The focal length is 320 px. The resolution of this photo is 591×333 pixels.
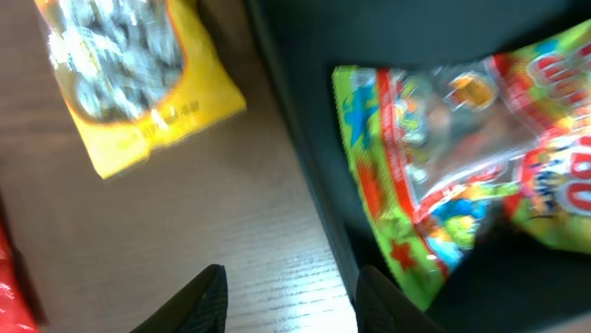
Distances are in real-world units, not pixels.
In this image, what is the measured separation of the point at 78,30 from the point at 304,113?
13.5cm

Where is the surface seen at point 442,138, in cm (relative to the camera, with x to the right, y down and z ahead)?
(8.3, -1.6, 18.4)

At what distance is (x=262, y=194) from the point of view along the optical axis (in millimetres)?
211

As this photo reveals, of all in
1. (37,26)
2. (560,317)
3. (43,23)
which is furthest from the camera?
(37,26)

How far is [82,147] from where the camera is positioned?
0.679ft

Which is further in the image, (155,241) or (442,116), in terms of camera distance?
(155,241)

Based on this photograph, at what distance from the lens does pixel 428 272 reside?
178 mm

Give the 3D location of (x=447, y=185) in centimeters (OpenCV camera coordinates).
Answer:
(8.4, 1.1, 17.9)

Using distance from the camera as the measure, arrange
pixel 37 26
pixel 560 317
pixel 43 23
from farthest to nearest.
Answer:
pixel 37 26, pixel 43 23, pixel 560 317

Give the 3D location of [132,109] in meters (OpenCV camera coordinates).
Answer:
(-0.092, -0.032, 0.179)

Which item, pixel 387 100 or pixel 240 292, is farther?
pixel 240 292

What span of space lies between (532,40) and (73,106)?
28.5cm

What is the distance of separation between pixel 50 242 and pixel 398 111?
23.8cm

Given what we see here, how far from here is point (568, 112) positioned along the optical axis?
170 millimetres

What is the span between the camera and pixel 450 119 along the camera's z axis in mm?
186

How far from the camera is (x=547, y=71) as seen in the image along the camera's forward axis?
7.12 inches

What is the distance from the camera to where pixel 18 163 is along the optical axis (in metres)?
0.206

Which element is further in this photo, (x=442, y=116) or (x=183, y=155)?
(x=183, y=155)

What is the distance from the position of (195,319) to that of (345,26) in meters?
0.191

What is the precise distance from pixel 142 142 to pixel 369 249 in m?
0.149

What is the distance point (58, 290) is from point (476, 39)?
319mm

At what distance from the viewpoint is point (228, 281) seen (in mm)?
212

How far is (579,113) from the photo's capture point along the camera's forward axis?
16.8 cm
